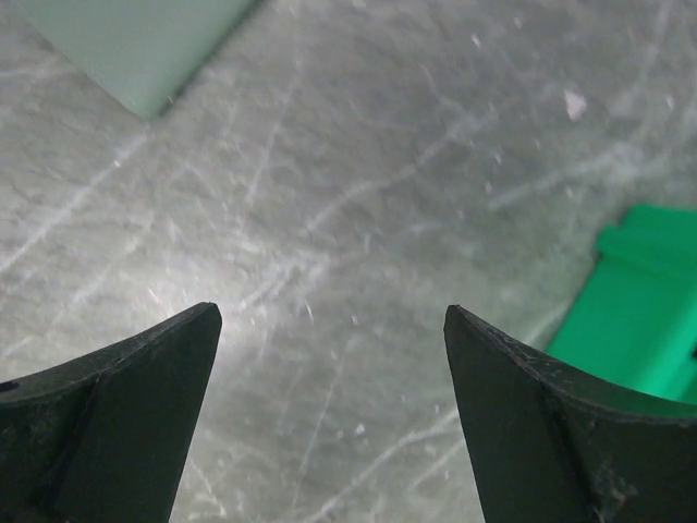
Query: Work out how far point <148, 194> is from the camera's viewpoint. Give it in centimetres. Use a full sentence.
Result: Measured from the camera, point <148, 194> is 22.3 centimetres away.
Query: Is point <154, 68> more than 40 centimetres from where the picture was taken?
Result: No
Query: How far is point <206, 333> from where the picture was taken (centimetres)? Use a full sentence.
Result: The depth of point <206, 333> is 13.7 centimetres.
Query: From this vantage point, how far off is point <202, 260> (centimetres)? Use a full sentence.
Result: Measured from the camera, point <202, 260> is 23.3 centimetres away.
